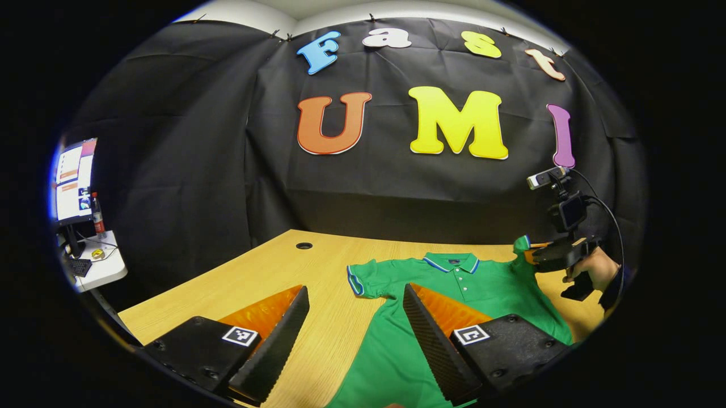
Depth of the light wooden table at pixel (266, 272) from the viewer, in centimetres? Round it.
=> 39
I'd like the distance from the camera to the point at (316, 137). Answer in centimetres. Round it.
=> 61
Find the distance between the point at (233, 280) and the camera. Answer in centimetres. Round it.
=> 32
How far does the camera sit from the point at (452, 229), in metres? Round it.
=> 0.56
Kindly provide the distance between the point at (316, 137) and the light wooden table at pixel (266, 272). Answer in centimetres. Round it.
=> 53
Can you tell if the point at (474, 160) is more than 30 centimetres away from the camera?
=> Yes
